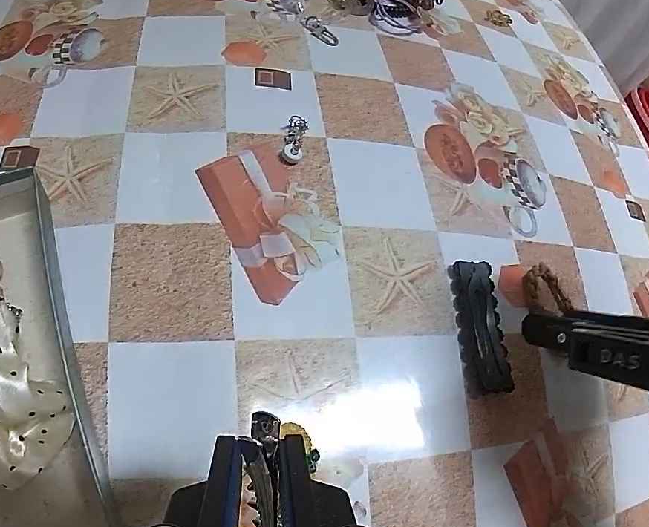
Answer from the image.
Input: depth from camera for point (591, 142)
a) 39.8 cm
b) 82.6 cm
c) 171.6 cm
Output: a
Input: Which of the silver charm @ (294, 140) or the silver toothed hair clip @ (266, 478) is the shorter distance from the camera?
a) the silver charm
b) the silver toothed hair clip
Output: b
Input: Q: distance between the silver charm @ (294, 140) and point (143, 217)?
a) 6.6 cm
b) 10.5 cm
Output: b
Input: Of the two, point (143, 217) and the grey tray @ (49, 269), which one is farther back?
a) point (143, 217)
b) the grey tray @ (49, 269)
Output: a
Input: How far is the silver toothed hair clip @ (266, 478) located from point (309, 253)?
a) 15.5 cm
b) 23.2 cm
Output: a
